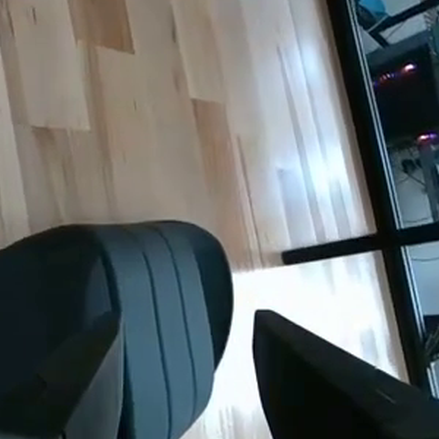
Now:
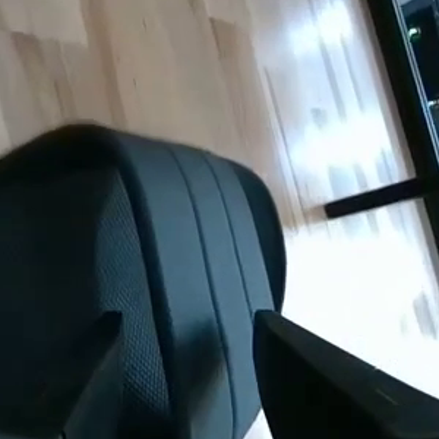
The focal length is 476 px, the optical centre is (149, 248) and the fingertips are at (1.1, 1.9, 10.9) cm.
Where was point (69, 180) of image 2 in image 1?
[68, 251]
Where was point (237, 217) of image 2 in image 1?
[186, 280]
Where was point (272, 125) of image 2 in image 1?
[239, 183]
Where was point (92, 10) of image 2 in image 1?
[95, 101]
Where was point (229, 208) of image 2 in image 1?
[179, 273]
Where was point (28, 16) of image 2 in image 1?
[45, 112]
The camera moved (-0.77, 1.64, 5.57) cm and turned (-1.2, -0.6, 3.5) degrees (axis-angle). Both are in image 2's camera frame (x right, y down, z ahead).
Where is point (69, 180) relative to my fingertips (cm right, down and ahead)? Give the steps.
Match in image 1: (68, 251)
Lens distortion: small
Without the rotation = (68, 251) rotated by (1.2, 0.6, -3.5) degrees = (73, 246)
Disparity in y = 246 - 180 = 66 px
Pixels from centre = 246 - 248 = -2 px
Depth = (focal length × move down - pixels from centre × move ahead) / disparity = (476 × 1.64 - (-2) × 5.57) / 66 = (780.64 - (-11.14)) / 66 = 791.78 / 66 = 12.0 cm
Right of the camera = (x - centre x) × depth / focal length = (69 - 149) × 12.0 / 476 = -2.0 cm
Down from the camera = (y - centre y) × depth / focal length = (180 - 248) × 12.0 / 476 = -1.7 cm
Offset = (right, down, depth) - fingertips = (-2.0, -1.7, 12.0) - (1.1, 1.9, 10.9) = (-3.1, -3.6, 1.1) cm
Would closing now pinch that exact spot? no
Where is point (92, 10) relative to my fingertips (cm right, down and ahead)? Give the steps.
Match in image 1: (95, 101)
Lens distortion: small
Without the rotation = (95, 101) rotated by (1.2, 0.6, -3.5) degrees = (90, 94)
Disparity in y = 94 - 10 = 84 px
Pixels from centre = 94 - 248 = -154 px
Depth = (focal length × move down - pixels from centre × move ahead) / disparity = (476 × 1.64 - (-154) × 5.57) / 84 = (780.64 - (-857.78)) / 84 = 1638.42 / 84 = 19.5 cm
Right of the camera = (x - centre x) × depth / focal length = (92 - 149) × 19.5 / 476 = -2.3 cm
Down from the camera = (y - centre y) × depth / focal length = (10 - 248) × 19.5 / 476 = -9.8 cm
Offset = (right, down, depth) - fingertips = (-2.3, -9.8, 19.5) - (1.1, 1.9, 10.9) = (-3.4, -11.7, 8.6) cm
Would closing now pinch that exact spot? no
